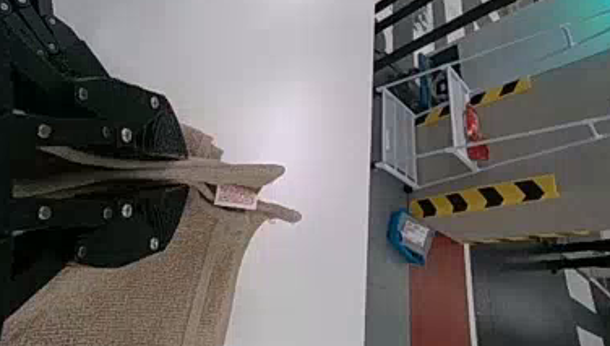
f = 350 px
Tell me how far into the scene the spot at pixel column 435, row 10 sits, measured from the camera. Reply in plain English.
In camera coordinates, the spot at pixel column 435, row 10 has a depth of 363 centimeters.
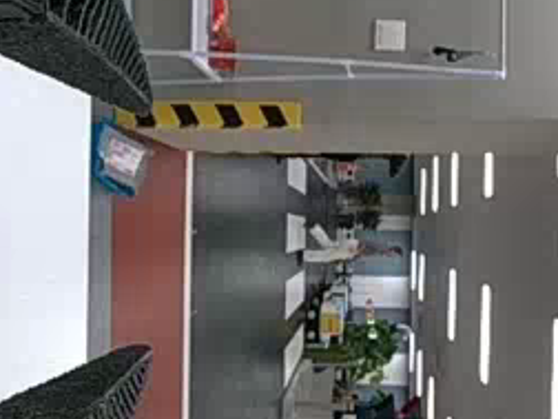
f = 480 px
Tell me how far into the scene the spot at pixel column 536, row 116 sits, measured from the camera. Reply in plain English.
In camera coordinates, the spot at pixel column 536, row 116 has a depth of 181 centimeters.
